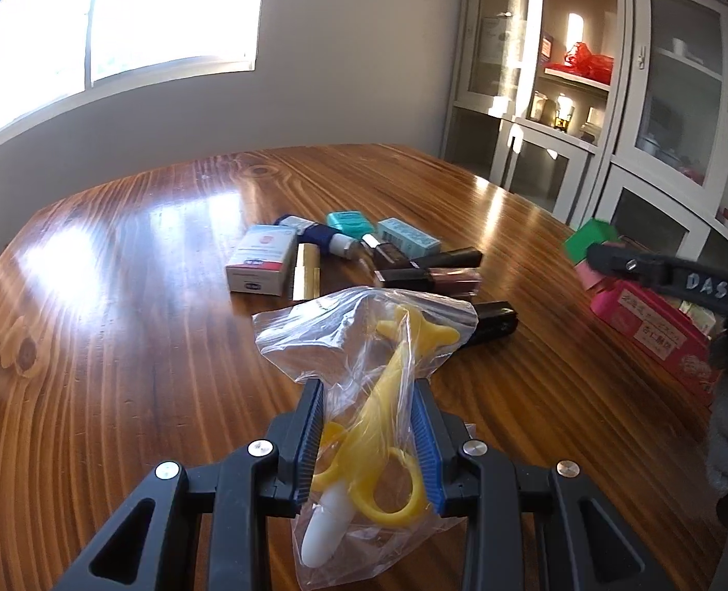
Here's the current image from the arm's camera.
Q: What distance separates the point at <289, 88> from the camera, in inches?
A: Around 40 in
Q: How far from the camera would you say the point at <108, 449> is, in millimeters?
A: Around 122 mm
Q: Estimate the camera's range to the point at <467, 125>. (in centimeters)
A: Around 140 cm
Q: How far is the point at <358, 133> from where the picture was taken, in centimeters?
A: Around 127 cm
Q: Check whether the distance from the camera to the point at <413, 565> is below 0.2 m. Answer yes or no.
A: Yes
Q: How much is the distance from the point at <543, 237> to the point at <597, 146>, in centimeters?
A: Around 82 cm
